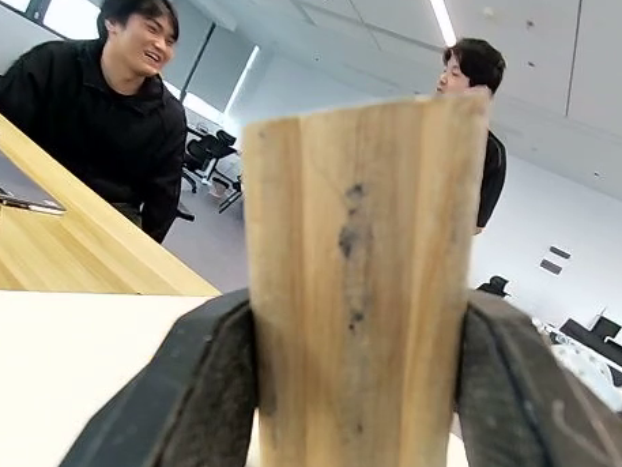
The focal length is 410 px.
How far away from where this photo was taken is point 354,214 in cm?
7.3

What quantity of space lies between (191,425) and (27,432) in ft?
1.073

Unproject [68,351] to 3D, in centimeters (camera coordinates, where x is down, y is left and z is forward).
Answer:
(11.2, 22.6, 40.3)

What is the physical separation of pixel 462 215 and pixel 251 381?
0.174 ft

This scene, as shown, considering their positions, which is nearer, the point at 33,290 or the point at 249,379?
the point at 249,379

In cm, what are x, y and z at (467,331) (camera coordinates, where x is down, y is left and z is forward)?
(1.9, -3.0, 7.6)

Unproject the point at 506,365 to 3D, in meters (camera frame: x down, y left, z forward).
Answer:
(0.021, -0.031, 0.061)

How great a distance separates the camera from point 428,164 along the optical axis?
70mm

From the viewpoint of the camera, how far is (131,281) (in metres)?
0.638

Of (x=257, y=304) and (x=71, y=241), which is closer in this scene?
(x=257, y=304)

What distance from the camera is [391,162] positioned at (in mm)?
71

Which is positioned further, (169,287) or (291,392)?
(169,287)

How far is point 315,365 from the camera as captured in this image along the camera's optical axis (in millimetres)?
79

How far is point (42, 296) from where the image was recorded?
18.34 inches

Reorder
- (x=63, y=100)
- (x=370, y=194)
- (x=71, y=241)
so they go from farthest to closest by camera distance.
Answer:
(x=63, y=100) → (x=71, y=241) → (x=370, y=194)

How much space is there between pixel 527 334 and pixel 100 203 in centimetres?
97.3

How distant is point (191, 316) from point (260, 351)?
0.016m

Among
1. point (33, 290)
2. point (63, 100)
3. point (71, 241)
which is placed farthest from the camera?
point (63, 100)

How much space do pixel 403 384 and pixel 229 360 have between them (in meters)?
0.033

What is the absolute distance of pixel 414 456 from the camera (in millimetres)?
79

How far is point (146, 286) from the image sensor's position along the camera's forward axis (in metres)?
0.646

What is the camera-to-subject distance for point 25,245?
0.585 m

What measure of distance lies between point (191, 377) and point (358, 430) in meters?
0.036
